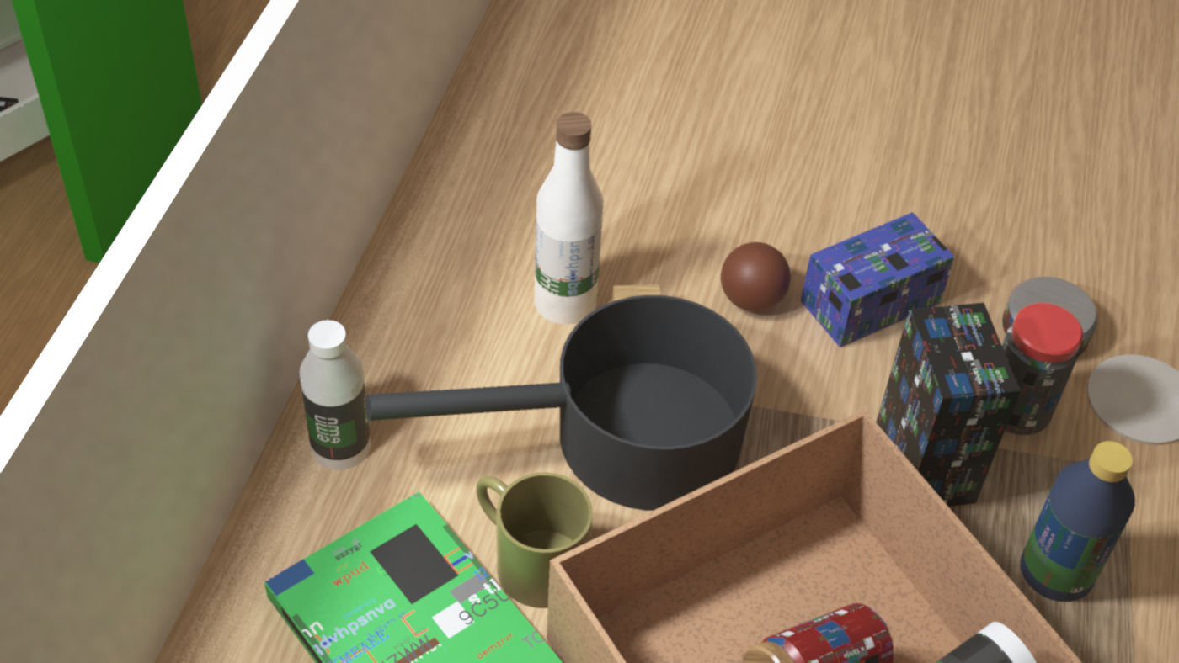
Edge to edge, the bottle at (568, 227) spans six centimetres.
